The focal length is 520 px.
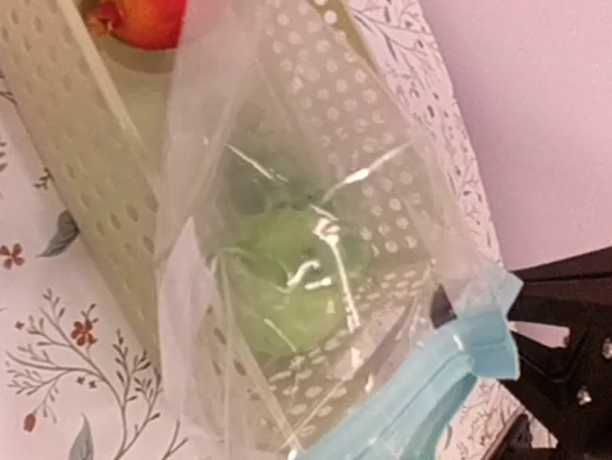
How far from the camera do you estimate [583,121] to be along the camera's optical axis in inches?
24.88

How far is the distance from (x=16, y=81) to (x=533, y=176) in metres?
0.66

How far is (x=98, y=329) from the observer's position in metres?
0.23

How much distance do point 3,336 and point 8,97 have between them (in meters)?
0.12

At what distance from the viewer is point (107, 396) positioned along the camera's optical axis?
0.742 feet

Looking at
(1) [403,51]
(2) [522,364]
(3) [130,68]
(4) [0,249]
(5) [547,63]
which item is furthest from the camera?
(5) [547,63]

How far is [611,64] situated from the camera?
0.59 metres

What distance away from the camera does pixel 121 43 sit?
278mm

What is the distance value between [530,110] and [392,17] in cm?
23.6

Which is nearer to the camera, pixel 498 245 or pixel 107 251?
pixel 107 251

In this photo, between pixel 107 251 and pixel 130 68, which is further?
pixel 130 68

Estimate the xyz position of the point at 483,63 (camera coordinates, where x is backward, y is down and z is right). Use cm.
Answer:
(-70.0, -24.0, 25.8)

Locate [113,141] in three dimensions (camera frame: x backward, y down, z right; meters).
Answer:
(-0.181, -0.034, -0.070)

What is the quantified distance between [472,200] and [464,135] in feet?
0.32

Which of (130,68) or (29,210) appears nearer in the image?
(29,210)

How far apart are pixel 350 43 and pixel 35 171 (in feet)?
0.70

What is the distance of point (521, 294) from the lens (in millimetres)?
165

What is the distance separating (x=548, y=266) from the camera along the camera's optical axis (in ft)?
0.57

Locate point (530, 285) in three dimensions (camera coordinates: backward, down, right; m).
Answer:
(-0.168, 0.017, 0.077)

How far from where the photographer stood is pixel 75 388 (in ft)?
0.70

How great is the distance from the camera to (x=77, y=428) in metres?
0.21

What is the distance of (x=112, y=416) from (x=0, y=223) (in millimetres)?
106

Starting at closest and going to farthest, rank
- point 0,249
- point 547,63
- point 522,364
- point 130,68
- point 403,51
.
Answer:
point 522,364 → point 0,249 → point 130,68 → point 403,51 → point 547,63
